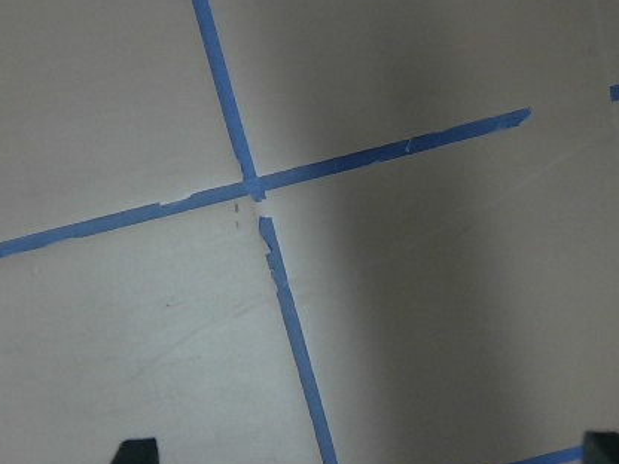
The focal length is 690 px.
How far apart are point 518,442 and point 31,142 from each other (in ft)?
1.274

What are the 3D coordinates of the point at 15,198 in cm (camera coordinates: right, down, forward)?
(-19.4, -2.2, 45.6)

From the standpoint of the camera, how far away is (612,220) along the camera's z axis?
455mm

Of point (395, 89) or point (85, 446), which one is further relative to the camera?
point (85, 446)

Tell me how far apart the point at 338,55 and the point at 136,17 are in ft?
0.427

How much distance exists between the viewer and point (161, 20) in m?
0.431

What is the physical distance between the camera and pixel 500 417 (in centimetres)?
48.5

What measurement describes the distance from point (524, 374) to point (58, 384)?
321mm

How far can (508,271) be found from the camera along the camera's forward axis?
0.463 meters

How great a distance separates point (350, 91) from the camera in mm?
440

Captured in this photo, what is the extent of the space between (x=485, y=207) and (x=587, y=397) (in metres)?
0.153

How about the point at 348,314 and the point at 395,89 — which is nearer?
the point at 395,89

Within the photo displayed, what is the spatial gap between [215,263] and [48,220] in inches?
4.48

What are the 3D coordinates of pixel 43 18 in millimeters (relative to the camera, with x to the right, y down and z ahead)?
(-168, -135, 432)

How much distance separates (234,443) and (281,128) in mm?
223

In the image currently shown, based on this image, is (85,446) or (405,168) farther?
(85,446)

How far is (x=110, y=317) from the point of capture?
0.473 m

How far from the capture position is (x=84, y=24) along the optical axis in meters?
0.433

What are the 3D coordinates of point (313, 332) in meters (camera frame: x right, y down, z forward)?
(0.003, 0.068, 0.473)

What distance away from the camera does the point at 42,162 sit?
45.1cm

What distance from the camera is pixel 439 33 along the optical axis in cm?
43.2
